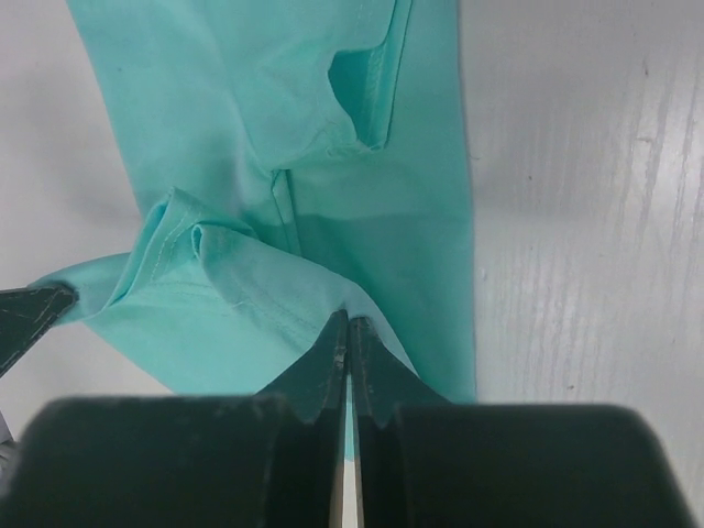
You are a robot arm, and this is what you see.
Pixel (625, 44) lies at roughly 0.146 meters from the camera.
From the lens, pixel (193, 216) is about 0.185 meters away.
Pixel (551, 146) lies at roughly 0.167 meters from the camera.
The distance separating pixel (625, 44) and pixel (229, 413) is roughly 0.177 meters.
